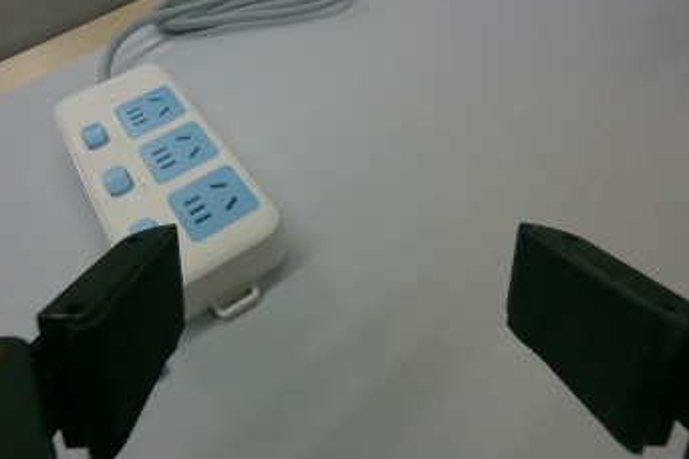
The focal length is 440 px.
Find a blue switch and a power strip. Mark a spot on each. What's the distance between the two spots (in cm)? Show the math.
Blue switch: pixel (117, 180), depth ≈ 21.5 cm
Power strip: pixel (162, 172), depth ≈ 21.8 cm
Offset in the image plane ≈ 2.2 cm
Depth offset = 21.8 - 21.5 = 0.3 cm
Straight-line distance = √(offset in the image plane² + depth offset²) = √(2.2² + 0.3²) = 2.2 cm
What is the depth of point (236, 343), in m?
0.193
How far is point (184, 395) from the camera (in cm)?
18.1
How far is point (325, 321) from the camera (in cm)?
19.5
